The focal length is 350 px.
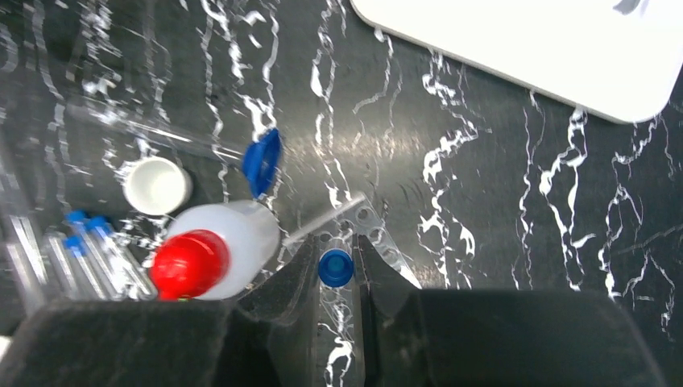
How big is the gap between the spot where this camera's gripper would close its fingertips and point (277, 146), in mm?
163

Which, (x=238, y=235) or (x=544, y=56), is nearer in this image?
(x=238, y=235)

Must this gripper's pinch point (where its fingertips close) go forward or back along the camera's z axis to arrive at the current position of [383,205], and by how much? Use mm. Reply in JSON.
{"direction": "forward", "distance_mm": 162}

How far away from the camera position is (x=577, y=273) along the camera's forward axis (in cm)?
32.0

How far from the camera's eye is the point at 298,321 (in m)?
0.064

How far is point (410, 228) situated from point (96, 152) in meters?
0.283

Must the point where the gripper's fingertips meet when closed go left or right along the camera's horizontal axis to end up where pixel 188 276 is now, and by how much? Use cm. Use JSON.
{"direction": "left", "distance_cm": 6.3}

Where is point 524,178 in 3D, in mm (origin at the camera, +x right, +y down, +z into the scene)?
(166, -17, 315)

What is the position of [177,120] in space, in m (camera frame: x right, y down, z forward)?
(-0.143, -0.067, 0.302)

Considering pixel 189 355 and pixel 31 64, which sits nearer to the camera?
pixel 189 355

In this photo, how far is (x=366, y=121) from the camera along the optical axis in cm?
30.9

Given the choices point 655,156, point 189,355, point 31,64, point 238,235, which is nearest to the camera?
point 189,355

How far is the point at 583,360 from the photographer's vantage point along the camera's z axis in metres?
0.030

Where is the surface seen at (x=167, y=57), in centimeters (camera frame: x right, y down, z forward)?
(-15.1, -12.1, 30.1)

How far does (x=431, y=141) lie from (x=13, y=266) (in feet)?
1.252

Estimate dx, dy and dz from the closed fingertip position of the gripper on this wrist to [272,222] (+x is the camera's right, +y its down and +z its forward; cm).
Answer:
(-5.0, 0.3, 14.0)

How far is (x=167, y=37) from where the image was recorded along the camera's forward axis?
0.985 feet

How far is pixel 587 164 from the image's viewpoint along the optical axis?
317mm

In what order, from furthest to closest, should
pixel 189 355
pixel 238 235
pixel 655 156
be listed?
pixel 655 156 → pixel 238 235 → pixel 189 355

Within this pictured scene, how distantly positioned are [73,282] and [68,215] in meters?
0.060

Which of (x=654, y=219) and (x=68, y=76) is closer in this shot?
(x=68, y=76)

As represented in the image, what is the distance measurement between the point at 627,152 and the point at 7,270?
0.565 metres

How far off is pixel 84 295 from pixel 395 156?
30.0 cm

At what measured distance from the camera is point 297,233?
30.9cm

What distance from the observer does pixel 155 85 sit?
301mm

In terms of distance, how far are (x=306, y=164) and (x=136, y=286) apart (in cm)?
18.4

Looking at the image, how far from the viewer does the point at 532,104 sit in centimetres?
31.4
